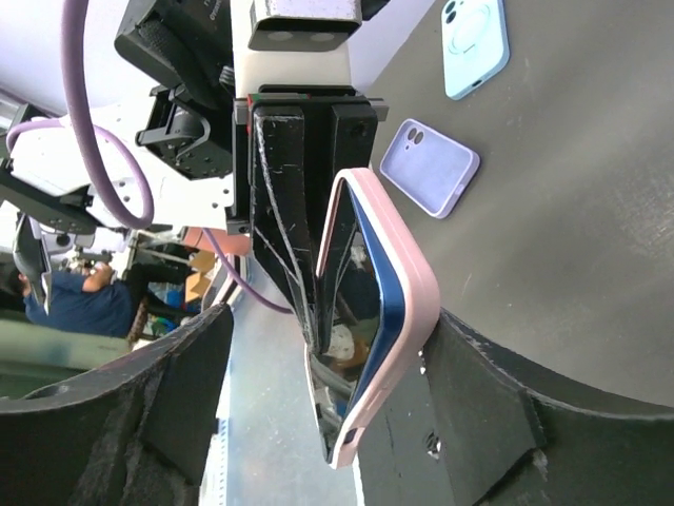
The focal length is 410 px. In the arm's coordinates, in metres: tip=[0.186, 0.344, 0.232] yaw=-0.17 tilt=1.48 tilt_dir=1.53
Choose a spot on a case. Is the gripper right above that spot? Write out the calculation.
Case: at (410, 306)
Where the gripper would land: (605, 394)
Gap right in the picture ≈ 0.038 m (measured parallel to the ground, though from here the point appears left of the landing spot)
Gap up in the picture ≈ -0.011 m (measured parallel to the ground, though from here the point appears above the landing spot)
Picture right, in the arm's axes = (cos(yaw), sin(yaw)) = (cos(-0.17), sin(-0.17)) = (0.986, -0.169)
Picture up, in the arm's axes = (-sin(yaw), cos(yaw)) = (0.169, 0.986)
Move = gap right × picture right + gap up × picture up = 0.038 × (0.986, -0.169) + (-0.011) × (0.169, 0.986) = (0.036, -0.017) m
New position = tip + move = (0.186, 0.344) + (0.036, -0.017) = (0.222, 0.327) m
Length of the move = √(0.036² + (-0.017)²) = 0.040 m
Lined up (within 0.02 m)? 0.040 ≥ 0.02, so no
